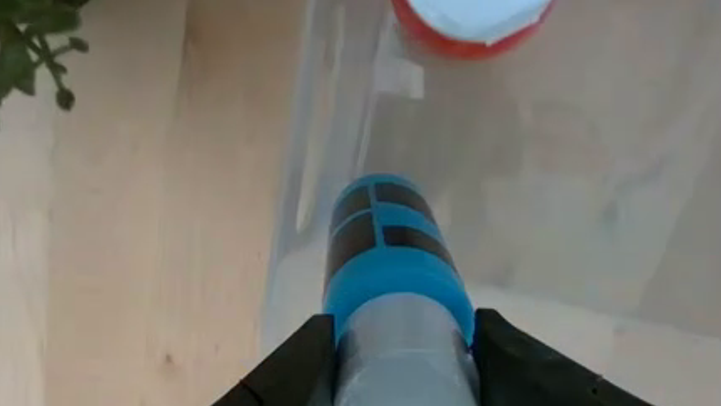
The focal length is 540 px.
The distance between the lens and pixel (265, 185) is 0.211 metres.
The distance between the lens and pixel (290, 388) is 0.071 metres.
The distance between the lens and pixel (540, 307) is 0.213 metres.
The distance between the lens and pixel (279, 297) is 0.225 metres.
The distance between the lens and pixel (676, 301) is 0.206 metres.
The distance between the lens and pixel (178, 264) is 0.225 metres.
